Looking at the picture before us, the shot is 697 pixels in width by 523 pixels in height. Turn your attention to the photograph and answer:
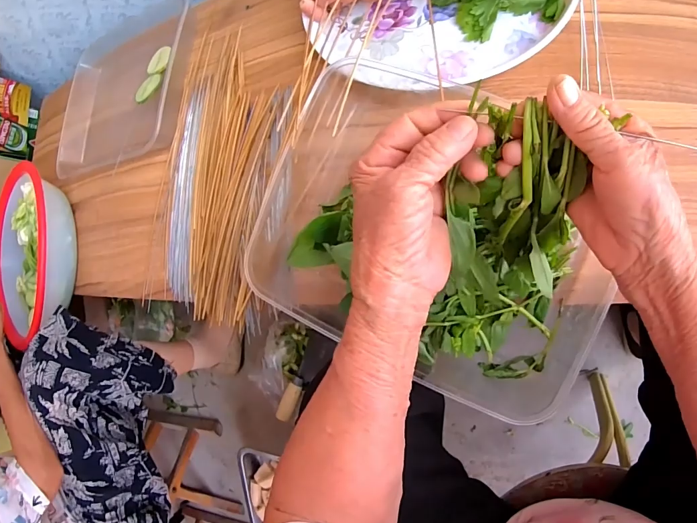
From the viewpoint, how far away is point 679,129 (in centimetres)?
32.1

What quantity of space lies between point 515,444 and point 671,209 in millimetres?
651

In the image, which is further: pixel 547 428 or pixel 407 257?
pixel 547 428

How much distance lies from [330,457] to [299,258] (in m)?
0.233

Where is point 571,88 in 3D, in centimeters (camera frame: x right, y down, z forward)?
(10.8, -8.9, 17.2)

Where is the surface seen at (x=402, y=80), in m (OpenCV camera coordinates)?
(0.049, -0.187, 0.396)

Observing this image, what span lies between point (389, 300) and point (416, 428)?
0.183 metres

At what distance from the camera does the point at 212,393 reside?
3.154 ft

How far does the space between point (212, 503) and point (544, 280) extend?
1060 mm

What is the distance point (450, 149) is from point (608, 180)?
0.283ft

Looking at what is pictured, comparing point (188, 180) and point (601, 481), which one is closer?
point (601, 481)

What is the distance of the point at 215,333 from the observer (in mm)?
837

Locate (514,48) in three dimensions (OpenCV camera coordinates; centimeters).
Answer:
(17.3, -24.3, 38.9)

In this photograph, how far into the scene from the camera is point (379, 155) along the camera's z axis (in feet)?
0.770

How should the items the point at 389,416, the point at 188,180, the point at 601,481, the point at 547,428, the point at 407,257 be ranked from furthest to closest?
1. the point at 547,428
2. the point at 188,180
3. the point at 601,481
4. the point at 389,416
5. the point at 407,257

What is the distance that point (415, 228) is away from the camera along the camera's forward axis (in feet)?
0.720

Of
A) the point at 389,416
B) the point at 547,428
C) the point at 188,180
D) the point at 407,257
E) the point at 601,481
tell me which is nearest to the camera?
the point at 407,257

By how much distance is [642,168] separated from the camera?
0.530 feet

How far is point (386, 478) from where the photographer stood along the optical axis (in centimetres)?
25.8

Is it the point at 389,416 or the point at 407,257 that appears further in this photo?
the point at 389,416

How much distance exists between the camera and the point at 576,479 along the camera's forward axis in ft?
1.254

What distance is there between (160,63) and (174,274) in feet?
1.184

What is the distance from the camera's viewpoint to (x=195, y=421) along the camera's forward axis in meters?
0.961
